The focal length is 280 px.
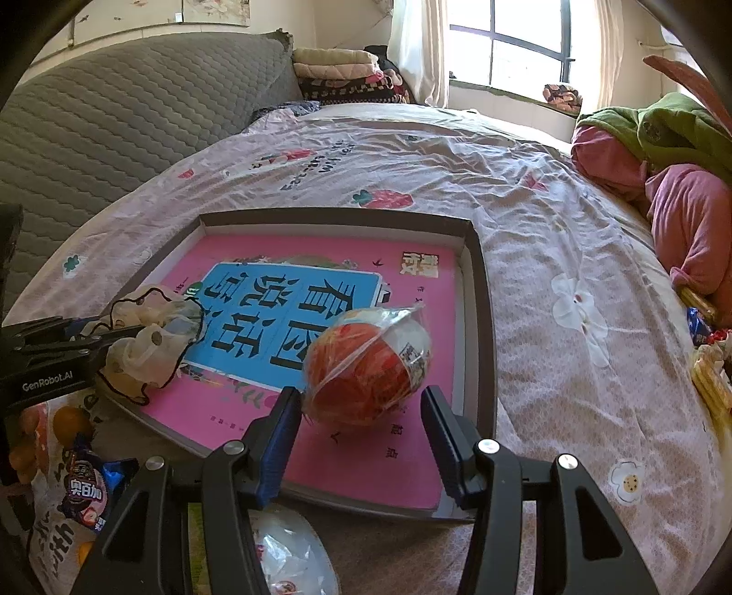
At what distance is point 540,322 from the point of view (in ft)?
0.60

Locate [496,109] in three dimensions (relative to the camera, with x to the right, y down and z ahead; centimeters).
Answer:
(120.1, -191.4, 179.0)

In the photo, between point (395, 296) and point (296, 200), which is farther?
point (296, 200)

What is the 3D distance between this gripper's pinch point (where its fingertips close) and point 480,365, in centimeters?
6.5

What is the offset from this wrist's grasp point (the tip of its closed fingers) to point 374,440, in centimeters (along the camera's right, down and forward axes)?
(0.5, 2.3, 0.2)

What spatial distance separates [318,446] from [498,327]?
14.4cm

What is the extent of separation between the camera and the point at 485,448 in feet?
0.24

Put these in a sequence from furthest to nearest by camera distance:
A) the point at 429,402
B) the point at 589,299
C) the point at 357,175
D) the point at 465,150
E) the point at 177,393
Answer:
the point at 465,150
the point at 357,175
the point at 589,299
the point at 177,393
the point at 429,402

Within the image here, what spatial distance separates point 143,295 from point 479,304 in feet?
0.78

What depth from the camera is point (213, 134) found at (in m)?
0.78

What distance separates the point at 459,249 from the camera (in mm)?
232

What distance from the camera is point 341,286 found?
0.700 ft

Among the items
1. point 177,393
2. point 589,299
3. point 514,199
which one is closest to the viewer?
point 177,393

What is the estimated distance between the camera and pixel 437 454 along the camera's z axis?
3.54 inches

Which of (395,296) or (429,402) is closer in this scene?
(429,402)

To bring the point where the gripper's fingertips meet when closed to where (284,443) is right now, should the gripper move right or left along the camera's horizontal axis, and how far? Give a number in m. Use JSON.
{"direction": "left", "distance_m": 0.028}

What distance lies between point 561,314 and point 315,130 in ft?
2.33

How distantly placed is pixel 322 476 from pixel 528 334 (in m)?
0.16

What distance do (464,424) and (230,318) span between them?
17.8 centimetres

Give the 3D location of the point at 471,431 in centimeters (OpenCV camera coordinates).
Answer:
(3.7, 3.8, 8.5)

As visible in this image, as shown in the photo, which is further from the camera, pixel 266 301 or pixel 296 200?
pixel 296 200

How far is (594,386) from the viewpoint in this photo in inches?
5.50

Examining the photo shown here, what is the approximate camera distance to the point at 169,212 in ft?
1.12

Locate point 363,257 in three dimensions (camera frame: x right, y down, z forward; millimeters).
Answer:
(0, -54, 237)

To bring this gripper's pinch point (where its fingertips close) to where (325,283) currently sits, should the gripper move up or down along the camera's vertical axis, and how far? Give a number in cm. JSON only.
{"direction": "up", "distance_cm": 6.6}

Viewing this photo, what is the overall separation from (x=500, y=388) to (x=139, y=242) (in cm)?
44.1

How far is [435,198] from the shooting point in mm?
330
